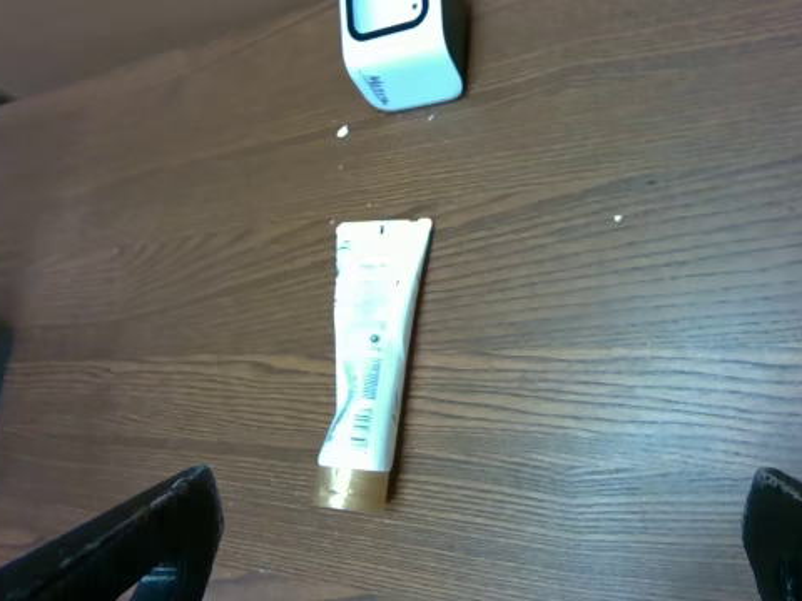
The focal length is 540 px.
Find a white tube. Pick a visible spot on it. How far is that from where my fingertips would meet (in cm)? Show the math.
Where the fingertips would meet: at (478, 496), depth ≈ 9.5 cm
White tube: at (381, 247), depth ≈ 41.9 cm
Forward = object depth − fingertip depth = 41.9 − 9.5 = 32.4 cm
Right of the fingertips ≈ -7.5 cm
Down from the fingertips ≈ -7.3 cm
Distance = √(forward² + right² + down²) = √(32.4² + (-7.5)² + (-7.3)²) = 34.0 cm
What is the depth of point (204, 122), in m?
0.578
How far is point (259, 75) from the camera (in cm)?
56.3
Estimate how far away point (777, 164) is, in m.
0.337
